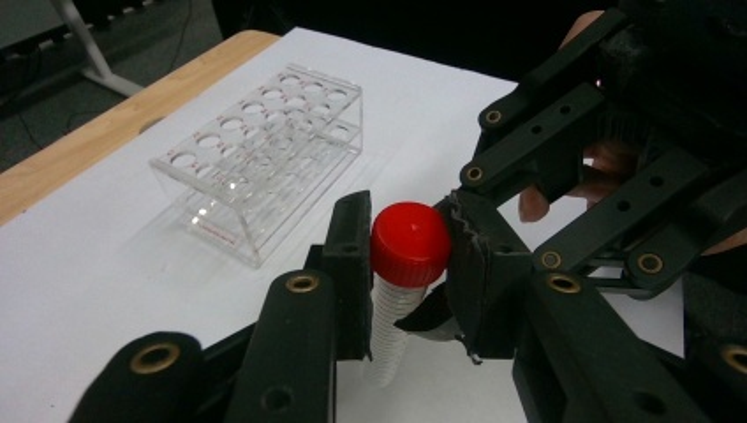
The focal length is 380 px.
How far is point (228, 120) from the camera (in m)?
0.298
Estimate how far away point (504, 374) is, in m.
0.240
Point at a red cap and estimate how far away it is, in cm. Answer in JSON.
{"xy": [411, 242], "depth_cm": 9.1}
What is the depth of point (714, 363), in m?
0.057
